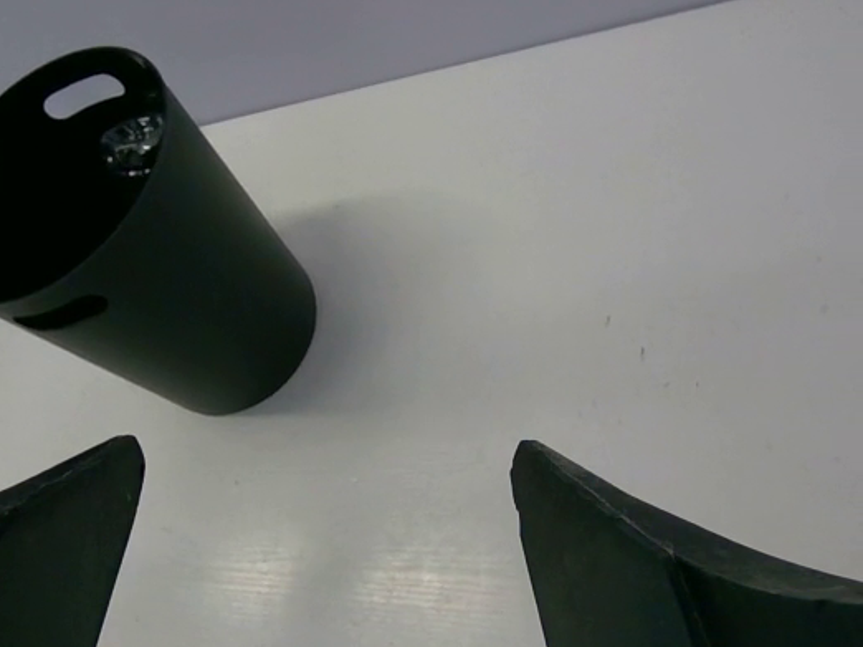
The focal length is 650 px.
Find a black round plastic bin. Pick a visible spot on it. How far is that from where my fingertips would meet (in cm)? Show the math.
Where the fingertips would meet: at (323, 456), depth ~ 14.9 cm
Black round plastic bin: at (144, 265), depth ~ 38.8 cm
Ahead = object depth - fingertip depth = 38.8 - 14.9 = 23.9 cm
Right of the fingertips ~ -11.6 cm
Down from the fingertips ~ -8.3 cm
Straight-line distance = sqrt(ahead**2 + right**2 + down**2) = sqrt(23.9**2 + (-11.6)**2 + (-8.3)**2) = 27.8 cm
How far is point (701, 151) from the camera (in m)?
0.52
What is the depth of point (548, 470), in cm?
12.2
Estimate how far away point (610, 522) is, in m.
0.09
